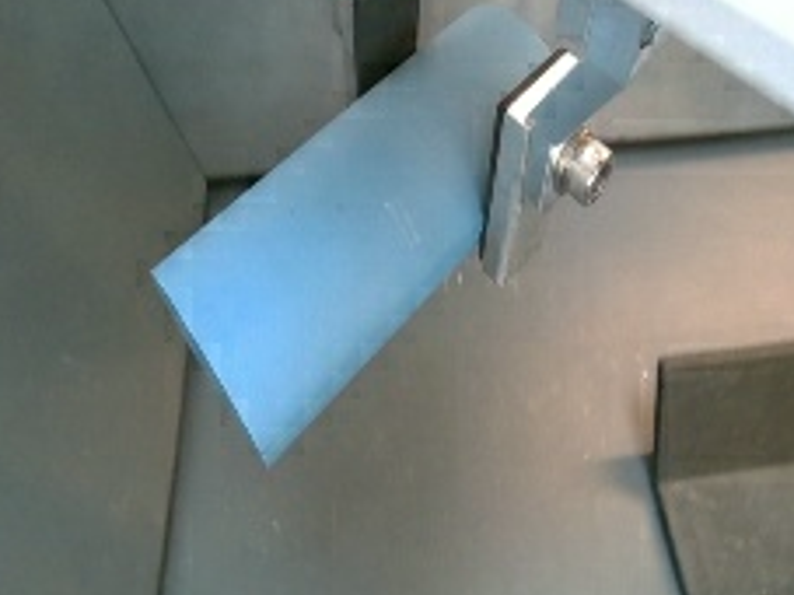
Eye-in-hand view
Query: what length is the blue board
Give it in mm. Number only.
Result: 110
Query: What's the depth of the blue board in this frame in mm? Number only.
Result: 119
